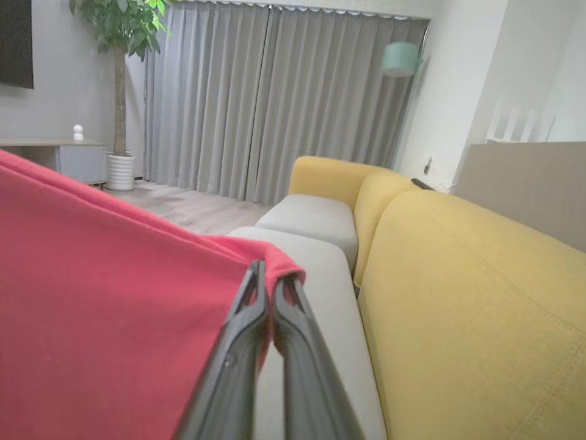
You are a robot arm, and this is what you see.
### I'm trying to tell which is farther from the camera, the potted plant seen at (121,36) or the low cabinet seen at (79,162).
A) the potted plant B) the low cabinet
A

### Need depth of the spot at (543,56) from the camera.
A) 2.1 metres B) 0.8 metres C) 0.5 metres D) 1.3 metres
D

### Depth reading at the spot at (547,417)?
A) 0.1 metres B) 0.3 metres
B

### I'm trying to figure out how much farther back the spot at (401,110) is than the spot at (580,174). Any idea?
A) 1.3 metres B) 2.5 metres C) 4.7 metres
B

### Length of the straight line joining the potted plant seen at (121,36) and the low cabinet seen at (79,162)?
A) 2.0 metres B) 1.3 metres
B

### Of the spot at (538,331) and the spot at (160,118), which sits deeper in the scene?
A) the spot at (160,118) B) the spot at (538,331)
A

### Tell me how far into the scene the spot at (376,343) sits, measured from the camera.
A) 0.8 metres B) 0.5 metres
A

